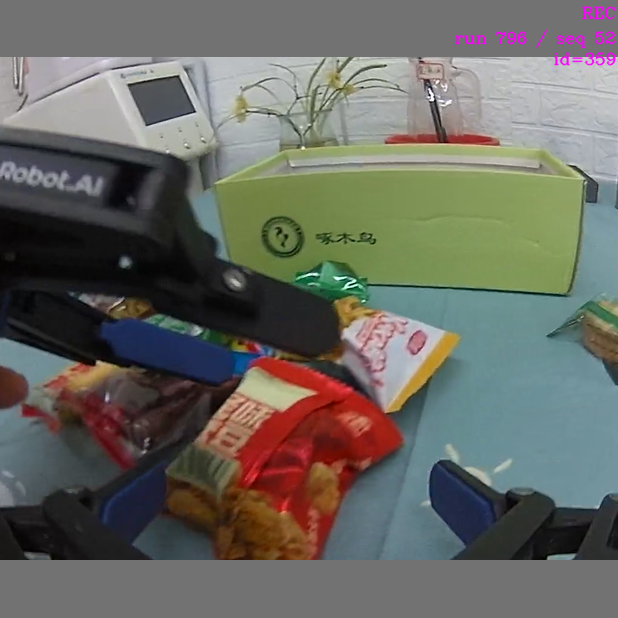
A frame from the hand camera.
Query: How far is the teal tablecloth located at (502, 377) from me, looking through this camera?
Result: 9.3 inches.
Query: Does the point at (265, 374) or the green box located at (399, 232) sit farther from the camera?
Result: The green box located at (399, 232).
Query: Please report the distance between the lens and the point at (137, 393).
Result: 7.9 inches.
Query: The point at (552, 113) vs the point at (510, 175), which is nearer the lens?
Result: The point at (510, 175).
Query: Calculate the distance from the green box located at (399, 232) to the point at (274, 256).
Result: 4.1 inches.
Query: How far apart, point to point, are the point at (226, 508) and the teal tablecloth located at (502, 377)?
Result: 6.7 inches.
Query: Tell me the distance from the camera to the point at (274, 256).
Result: 14.5 inches.
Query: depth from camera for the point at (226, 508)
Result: 5.6 inches.
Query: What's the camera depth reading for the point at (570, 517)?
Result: 3.0 inches.
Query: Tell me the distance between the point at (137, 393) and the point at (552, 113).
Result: 31.4 inches.
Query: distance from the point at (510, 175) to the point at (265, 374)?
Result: 8.5 inches.
